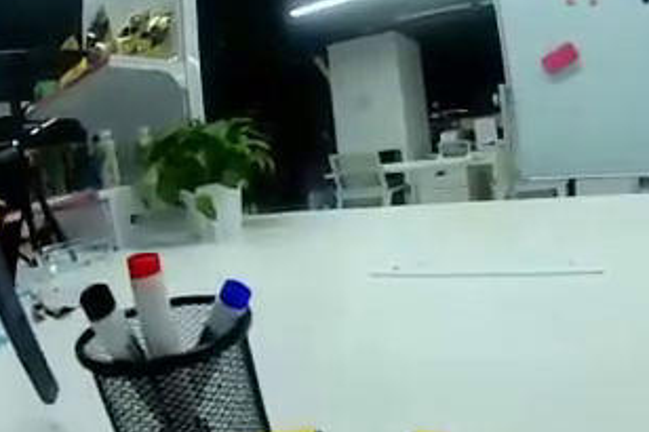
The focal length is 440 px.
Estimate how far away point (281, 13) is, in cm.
442.0
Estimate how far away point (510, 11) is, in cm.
119.0
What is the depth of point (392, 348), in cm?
35.9
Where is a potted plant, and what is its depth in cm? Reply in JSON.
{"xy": [203, 165], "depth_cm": 97.1}
